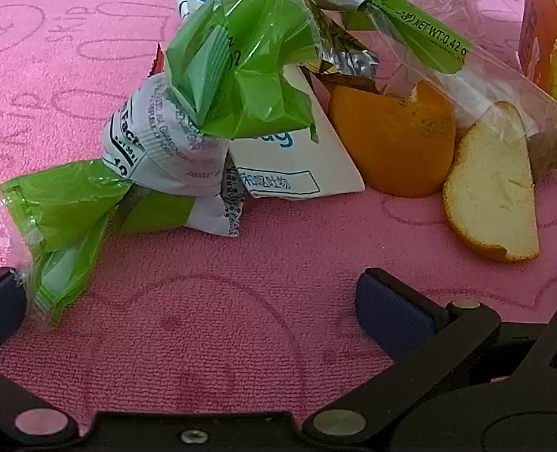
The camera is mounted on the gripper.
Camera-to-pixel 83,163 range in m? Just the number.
0.135
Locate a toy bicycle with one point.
not found
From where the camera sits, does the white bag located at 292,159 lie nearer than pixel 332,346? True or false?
false
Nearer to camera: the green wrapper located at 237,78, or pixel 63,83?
green wrapper located at 237,78
